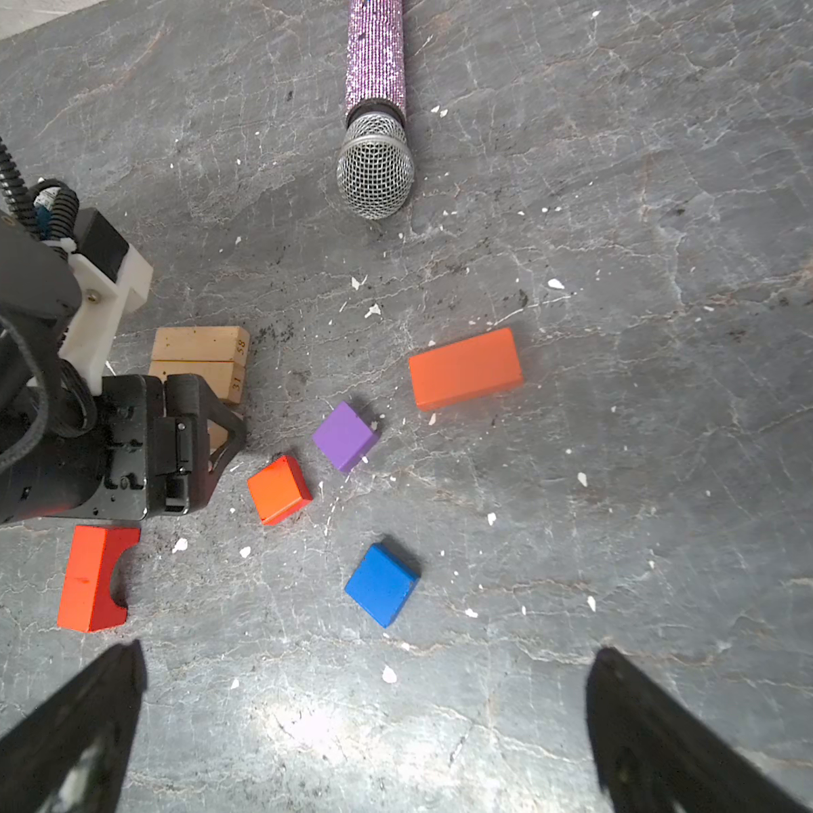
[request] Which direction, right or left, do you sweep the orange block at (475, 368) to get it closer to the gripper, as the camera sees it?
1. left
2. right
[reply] 1
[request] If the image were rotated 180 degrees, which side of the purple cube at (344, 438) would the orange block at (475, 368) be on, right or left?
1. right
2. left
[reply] 2
